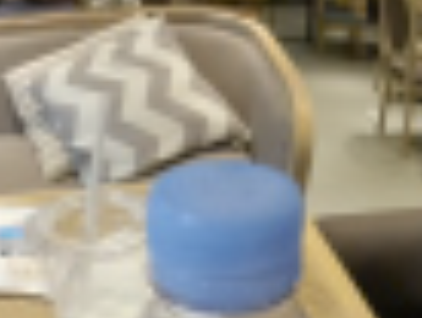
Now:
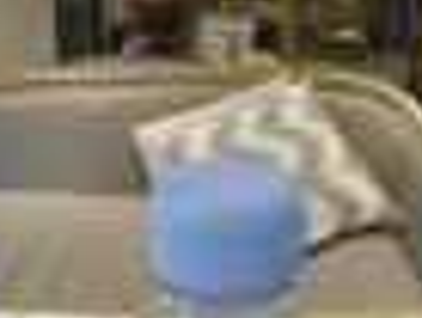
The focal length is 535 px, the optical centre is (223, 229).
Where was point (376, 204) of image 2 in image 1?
[223, 121]
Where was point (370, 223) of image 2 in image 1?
[217, 138]
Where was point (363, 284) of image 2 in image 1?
hidden
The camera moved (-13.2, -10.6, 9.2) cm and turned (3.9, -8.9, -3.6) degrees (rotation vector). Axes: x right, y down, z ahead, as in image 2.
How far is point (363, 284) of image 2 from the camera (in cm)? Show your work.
Match in image 1: hidden, so can't triangulate
Estimated depth ≈ 101.9 cm
